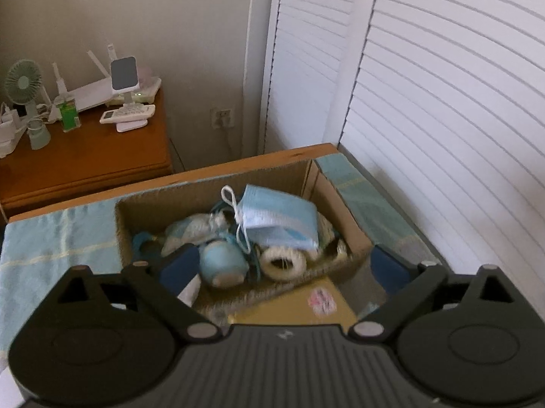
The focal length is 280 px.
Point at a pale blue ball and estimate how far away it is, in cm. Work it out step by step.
Location: (224, 259)
Edge pixels: (215, 239), (230, 288)
Span in pixels = √((230 − 215)² + (288 − 239)²) = 51 px
Physical span ≈ 4.9 cm
Distance from the camera = focal length × physical span / span in pixels = 280 × 4.9 / 51 = 26.9 cm
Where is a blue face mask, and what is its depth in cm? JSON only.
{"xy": [277, 218], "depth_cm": 25.7}
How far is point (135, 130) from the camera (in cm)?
55.8
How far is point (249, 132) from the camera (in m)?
1.015
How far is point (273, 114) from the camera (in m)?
0.879
